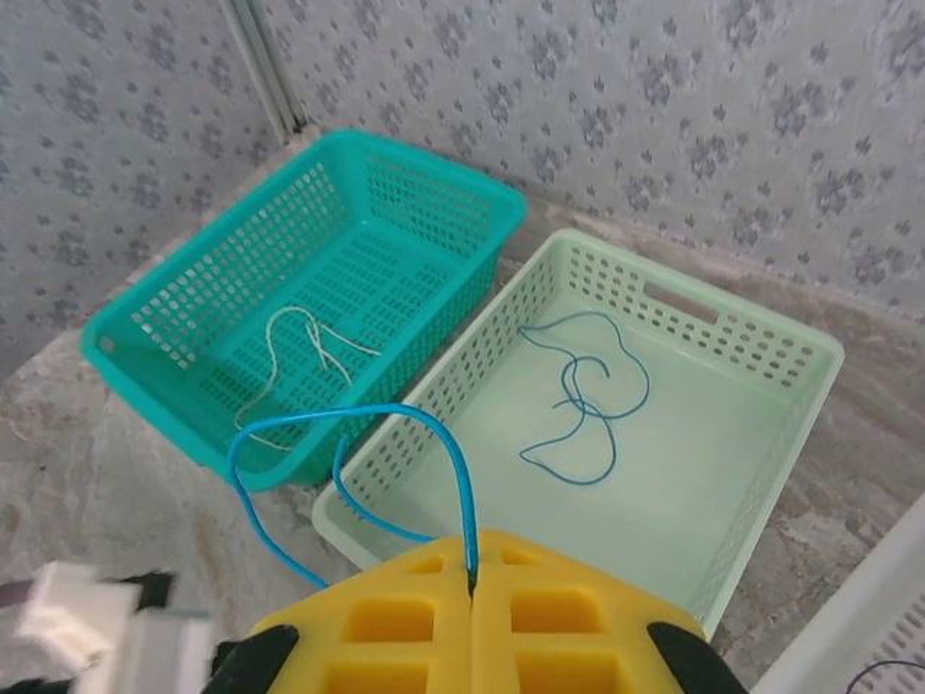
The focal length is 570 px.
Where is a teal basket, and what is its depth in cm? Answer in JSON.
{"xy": [377, 234], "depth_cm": 66.1}
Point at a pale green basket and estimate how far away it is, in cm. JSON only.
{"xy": [743, 376], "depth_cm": 49.5}
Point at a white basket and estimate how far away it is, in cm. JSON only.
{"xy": [872, 622], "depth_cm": 37.6}
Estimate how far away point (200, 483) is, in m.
0.508
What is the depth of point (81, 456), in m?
0.539
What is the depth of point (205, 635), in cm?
18.7
